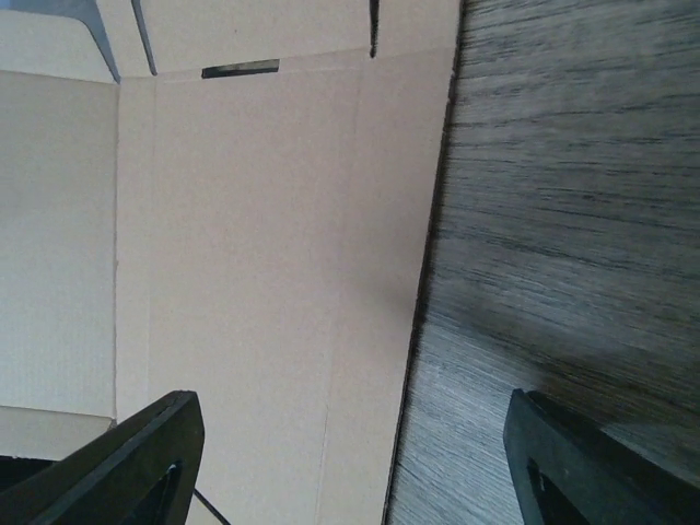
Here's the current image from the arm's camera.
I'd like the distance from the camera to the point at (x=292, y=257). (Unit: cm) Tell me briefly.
The point at (x=292, y=257) has a depth from the camera of 15.4 cm.

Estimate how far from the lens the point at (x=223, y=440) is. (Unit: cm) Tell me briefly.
Relative to the camera, the point at (x=223, y=440) sits at a depth of 19.6 cm.

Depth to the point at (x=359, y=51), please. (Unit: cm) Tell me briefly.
The range from the camera to the point at (x=359, y=51) is 12.6 cm.

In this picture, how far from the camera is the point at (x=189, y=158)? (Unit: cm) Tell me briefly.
The point at (x=189, y=158) lies at roughly 19.7 cm from the camera.

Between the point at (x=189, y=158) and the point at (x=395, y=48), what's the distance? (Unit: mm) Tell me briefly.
The point at (x=189, y=158) and the point at (x=395, y=48) sit about 119 mm from each other.

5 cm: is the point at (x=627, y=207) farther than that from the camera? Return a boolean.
true

